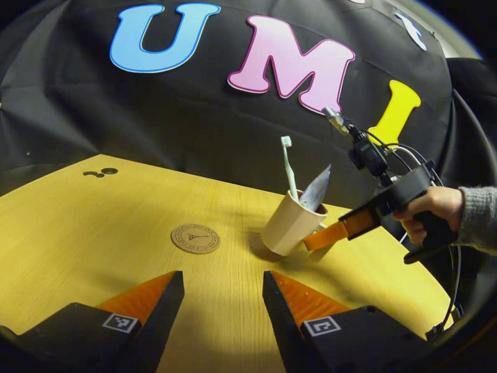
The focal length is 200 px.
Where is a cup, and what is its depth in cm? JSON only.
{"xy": [291, 223], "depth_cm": 29.8}
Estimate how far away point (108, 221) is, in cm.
32.0
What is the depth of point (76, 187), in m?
0.391
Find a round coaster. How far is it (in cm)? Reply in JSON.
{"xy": [195, 238], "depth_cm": 35.0}
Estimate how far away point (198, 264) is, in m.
0.286
